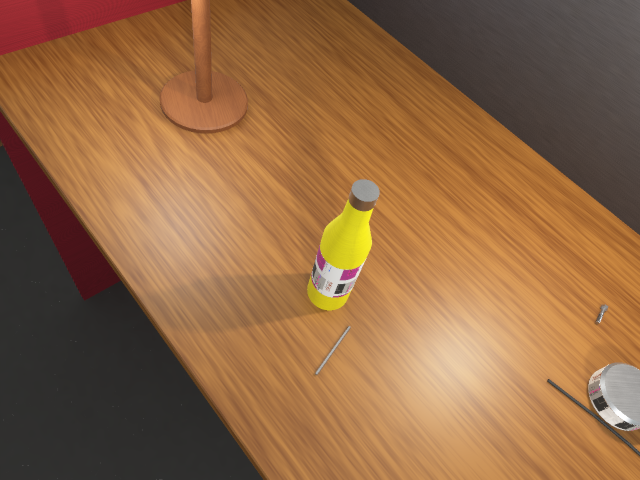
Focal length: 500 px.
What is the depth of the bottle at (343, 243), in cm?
58.3
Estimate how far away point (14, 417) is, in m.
1.360
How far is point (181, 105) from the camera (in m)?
0.851
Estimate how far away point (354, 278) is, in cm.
63.9
